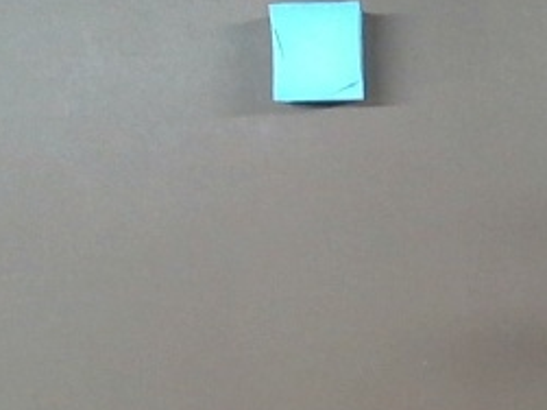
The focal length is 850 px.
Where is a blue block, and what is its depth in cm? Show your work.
Location: (319, 35)
Edge pixels: (315, 4), (318, 102)
Apparent size = sqrt((318 - 315)**2 + (102 - 4)**2) = 98 px
Physical size ~ 6.2 cm
Distance = focal length * physical size / apparent size = 850 * 6.2 / 98 = 53.8 cm
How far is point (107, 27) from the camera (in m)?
0.602
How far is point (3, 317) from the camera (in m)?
0.651
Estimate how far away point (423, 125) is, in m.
0.610
